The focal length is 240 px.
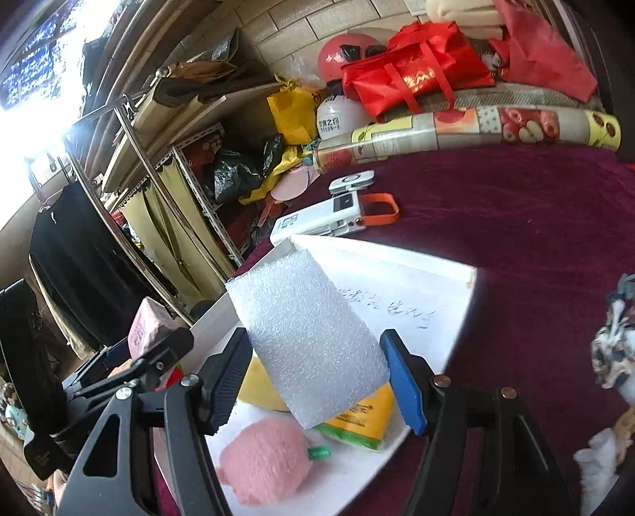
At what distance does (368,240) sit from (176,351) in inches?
10.29

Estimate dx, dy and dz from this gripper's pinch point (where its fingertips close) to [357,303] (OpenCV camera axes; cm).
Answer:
(4.2, -0.1, 11.7)

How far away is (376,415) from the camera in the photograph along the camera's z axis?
13.0 cm

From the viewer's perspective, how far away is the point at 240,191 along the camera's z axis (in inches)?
35.75

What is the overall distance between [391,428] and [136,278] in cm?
93.3

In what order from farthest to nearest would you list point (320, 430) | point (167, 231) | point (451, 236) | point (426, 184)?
1. point (167, 231)
2. point (426, 184)
3. point (451, 236)
4. point (320, 430)

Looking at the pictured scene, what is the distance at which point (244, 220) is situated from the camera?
1098 millimetres

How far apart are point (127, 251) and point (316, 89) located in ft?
2.724

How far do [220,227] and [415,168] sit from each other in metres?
0.825

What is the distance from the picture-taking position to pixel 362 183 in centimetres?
44.3

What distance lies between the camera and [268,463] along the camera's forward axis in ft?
0.381

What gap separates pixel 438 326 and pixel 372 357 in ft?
0.386

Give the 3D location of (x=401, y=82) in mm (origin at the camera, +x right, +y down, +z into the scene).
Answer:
(213, -456, 444)

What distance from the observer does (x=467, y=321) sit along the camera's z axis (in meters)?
0.177

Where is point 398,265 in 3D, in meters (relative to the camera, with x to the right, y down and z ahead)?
(0.080, -0.003, 0.224)

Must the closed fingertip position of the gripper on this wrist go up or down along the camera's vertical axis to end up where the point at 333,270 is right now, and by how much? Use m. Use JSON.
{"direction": "up", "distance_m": 0.034}

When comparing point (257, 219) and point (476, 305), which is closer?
point (476, 305)

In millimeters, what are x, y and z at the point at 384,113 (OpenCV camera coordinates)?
(185, -411, 537)

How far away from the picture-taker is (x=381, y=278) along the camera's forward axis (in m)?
0.250

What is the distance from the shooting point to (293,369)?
0.323 feet

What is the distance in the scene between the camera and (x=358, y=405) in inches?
5.53

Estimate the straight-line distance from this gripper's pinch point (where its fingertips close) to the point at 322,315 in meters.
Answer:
0.023

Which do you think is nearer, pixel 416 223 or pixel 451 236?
pixel 451 236

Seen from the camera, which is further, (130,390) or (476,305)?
(476,305)

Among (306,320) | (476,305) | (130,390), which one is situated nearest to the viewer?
(130,390)

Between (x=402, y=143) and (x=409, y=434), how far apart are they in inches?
21.53

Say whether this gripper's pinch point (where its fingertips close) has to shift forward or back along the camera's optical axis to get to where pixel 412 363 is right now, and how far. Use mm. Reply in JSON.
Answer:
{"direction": "back", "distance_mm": 50}
